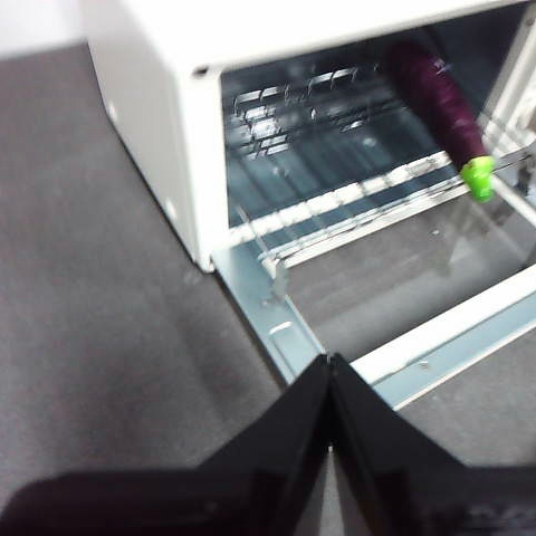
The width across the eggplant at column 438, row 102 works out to 3 centimetres.
